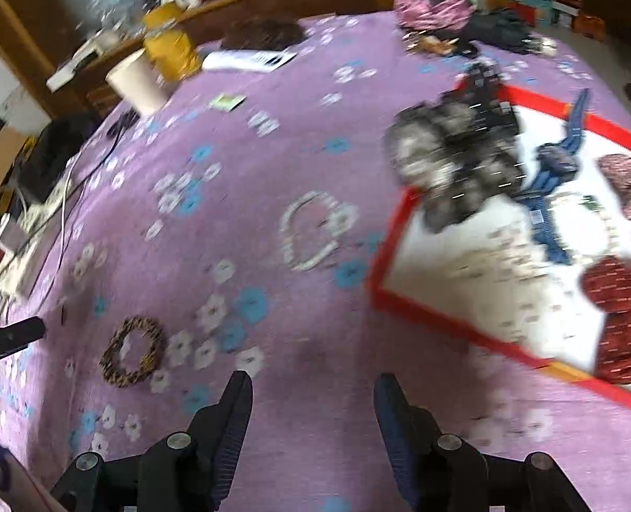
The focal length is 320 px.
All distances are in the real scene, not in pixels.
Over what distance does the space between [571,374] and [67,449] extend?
0.381m

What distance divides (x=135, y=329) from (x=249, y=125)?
245 millimetres

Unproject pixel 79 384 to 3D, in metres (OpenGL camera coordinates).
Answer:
(-0.212, -0.107, -0.214)

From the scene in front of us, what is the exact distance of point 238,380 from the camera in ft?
0.343

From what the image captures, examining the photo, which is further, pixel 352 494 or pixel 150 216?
pixel 150 216

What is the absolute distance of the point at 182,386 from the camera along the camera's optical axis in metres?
0.194

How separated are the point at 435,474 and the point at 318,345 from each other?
0.433 ft

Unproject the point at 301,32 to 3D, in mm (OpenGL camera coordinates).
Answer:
(-23, 379, -447)

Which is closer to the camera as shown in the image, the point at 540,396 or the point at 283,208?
the point at 540,396

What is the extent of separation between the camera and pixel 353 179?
0.846 ft

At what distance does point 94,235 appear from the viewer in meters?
0.313

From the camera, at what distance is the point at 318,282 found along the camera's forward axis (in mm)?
214

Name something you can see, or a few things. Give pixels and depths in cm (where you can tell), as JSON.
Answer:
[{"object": "tray", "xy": [443, 317], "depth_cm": 16.3}, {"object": "hair ring", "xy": [133, 351]}, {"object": "blue-strapped watch", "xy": [553, 170], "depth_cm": 20.0}, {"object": "bead bracelet", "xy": [310, 236]}]

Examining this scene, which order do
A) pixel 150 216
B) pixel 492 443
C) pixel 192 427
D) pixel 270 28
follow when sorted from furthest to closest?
pixel 270 28 → pixel 150 216 → pixel 492 443 → pixel 192 427

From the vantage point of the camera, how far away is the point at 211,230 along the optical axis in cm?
26.4

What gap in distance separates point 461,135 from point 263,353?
190 mm

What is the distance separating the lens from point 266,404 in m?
0.177

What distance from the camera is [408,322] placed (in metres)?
0.185
